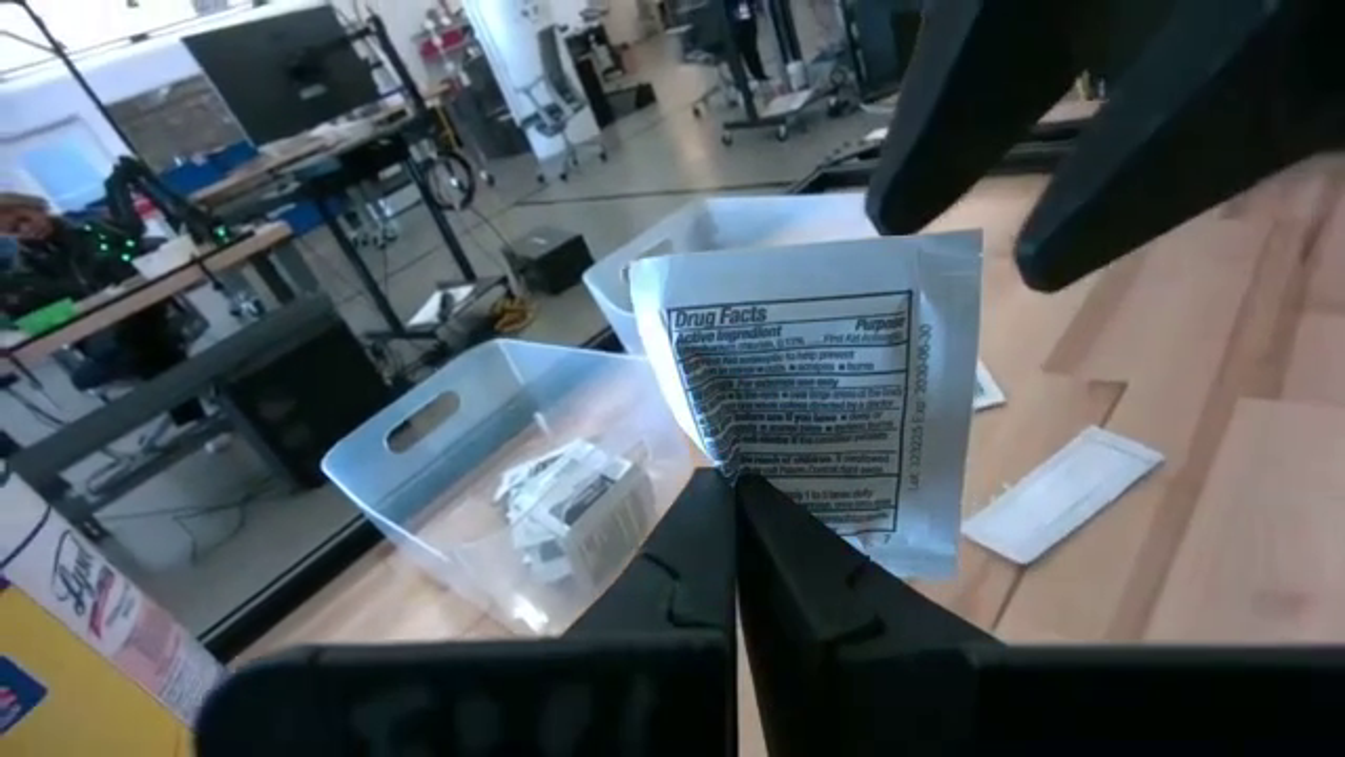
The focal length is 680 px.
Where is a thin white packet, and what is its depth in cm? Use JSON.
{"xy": [810, 337], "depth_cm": 9.7}
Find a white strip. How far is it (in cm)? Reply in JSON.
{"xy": [1104, 461], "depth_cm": 30.2}
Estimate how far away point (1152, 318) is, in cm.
37.1
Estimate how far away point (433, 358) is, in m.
3.097
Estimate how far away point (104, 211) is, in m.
2.989
